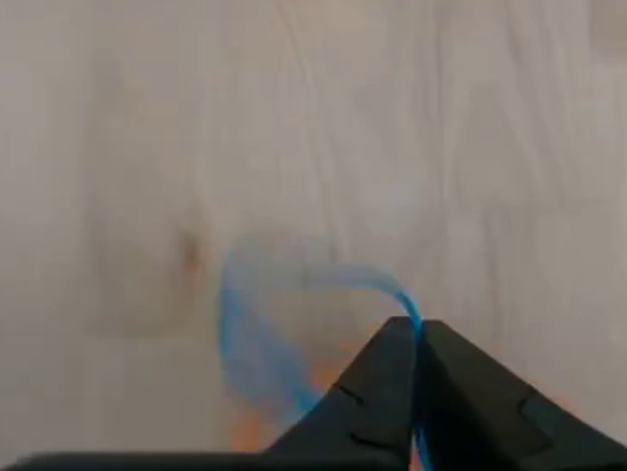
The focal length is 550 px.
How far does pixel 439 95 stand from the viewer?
151 mm

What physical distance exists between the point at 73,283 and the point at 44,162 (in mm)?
32

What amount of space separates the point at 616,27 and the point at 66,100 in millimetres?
156

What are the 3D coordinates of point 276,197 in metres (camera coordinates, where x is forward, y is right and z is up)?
(0.146, -0.009, 0.010)

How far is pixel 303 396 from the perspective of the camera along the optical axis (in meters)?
0.140

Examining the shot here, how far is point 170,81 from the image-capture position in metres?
0.148

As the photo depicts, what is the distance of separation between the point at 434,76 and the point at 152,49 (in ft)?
0.251

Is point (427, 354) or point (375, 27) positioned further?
point (375, 27)

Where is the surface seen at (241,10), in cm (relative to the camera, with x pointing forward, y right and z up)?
(15.1, -1.9, 6.1)

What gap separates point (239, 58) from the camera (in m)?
0.149

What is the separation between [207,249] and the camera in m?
0.143

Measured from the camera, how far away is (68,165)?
0.145 m

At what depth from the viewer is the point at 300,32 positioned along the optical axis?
0.495ft

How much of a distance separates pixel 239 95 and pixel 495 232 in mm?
79

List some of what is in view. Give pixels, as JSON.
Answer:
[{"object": "thin blue rubber band", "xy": [269, 330]}]

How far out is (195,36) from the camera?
0.150m
